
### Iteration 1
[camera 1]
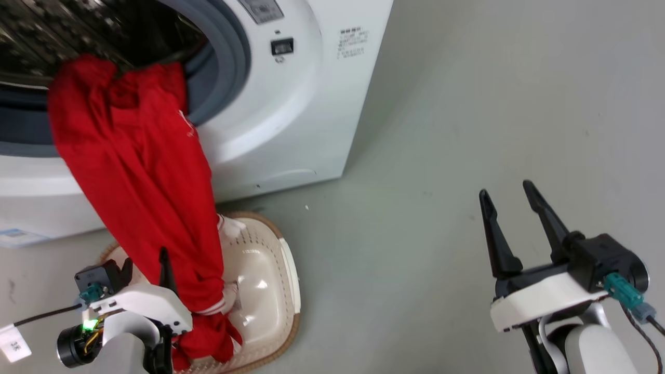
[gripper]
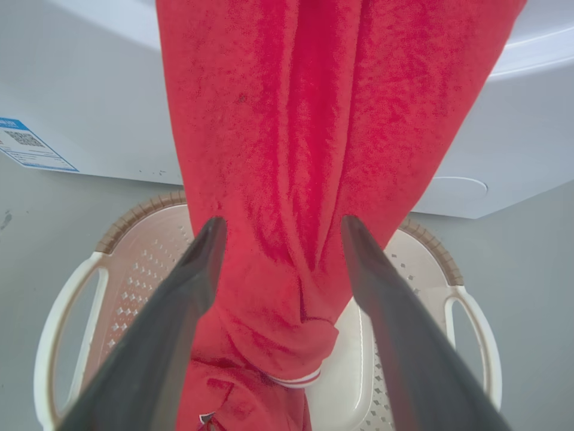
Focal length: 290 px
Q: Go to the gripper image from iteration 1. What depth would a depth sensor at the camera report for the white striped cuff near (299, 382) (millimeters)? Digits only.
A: 232

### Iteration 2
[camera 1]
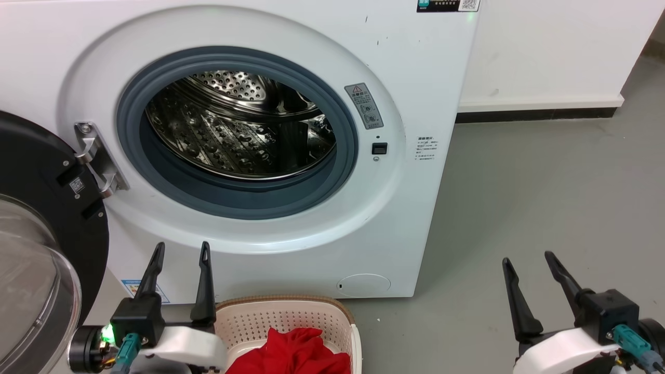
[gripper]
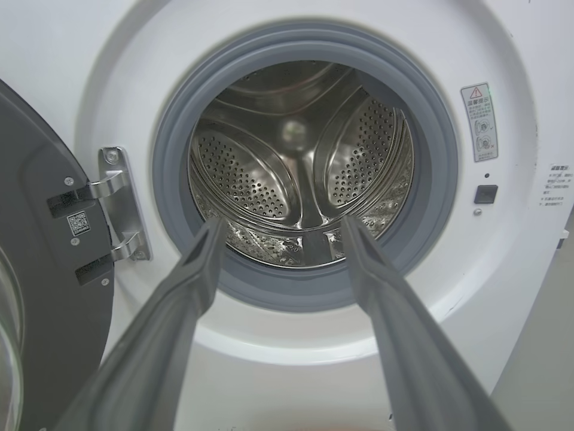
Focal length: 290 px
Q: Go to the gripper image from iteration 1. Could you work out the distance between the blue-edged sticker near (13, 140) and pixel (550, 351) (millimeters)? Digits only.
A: 707
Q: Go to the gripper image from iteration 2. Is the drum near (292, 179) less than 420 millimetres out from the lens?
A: No.
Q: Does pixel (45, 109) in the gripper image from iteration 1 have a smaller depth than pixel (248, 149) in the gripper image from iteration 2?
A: Yes.
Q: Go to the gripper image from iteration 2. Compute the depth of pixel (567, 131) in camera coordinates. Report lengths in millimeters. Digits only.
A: 276
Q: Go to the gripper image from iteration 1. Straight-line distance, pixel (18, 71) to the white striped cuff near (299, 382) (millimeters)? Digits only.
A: 308
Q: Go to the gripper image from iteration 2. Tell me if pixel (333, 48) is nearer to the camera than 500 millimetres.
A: Yes.
